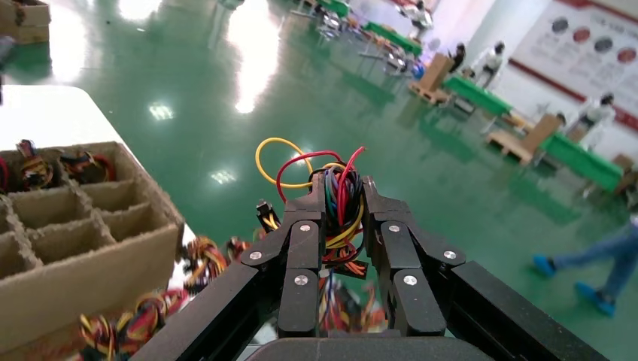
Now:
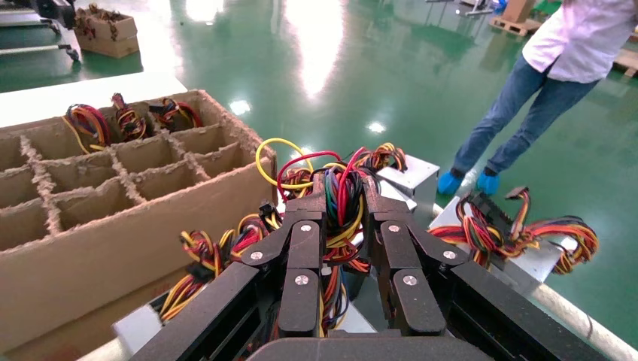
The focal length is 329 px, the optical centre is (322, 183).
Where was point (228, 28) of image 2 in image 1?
[161, 39]
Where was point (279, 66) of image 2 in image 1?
[210, 89]
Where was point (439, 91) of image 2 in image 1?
[359, 139]
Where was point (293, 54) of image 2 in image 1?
[227, 79]
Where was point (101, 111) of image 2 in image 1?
[3, 155]
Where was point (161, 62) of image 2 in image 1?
[76, 61]
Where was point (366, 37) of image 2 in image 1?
[300, 73]
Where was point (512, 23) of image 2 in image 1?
[426, 91]
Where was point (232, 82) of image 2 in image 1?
[156, 97]
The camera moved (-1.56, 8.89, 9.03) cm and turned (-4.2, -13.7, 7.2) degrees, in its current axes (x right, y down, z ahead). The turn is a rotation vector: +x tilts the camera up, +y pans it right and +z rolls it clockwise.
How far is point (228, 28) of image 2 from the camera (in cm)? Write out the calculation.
In image 1: (161, 39)
Lens distortion: small
Corrected for the turn = (161, 39) rotated by (4.2, 13.7, -7.2) degrees = (230, 39)
Parallax in y = 39 − 28 = 11 px
Pixels from centre = 39 − 183 = -144 px
Depth = (focal length × move down − pixels from centre × move ahead) ÷ parallax = (329 × 8.89 − (-144) × 9.03) ÷ 11 = (2924.81 − (-1300.32)) ÷ 11 = 4225.13 ÷ 11 = 384.1 cm
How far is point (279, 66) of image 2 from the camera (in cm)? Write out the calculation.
In image 1: (210, 89)
Lens distortion: small
Corrected for the turn = (210, 89) rotated by (4.2, 13.7, -7.2) degrees = (279, 78)
Parallax in y = 78 − 66 = 12 px
Pixels from centre = 78 − 183 = -105 px
Depth = (focal length × move down − pixels from centre × move ahead) ÷ parallax = (329 × 8.89 − (-105) × 9.03) ÷ 12 = (2924.81 − (-948.15)) ÷ 12 = 3872.96 ÷ 12 = 322.7 cm
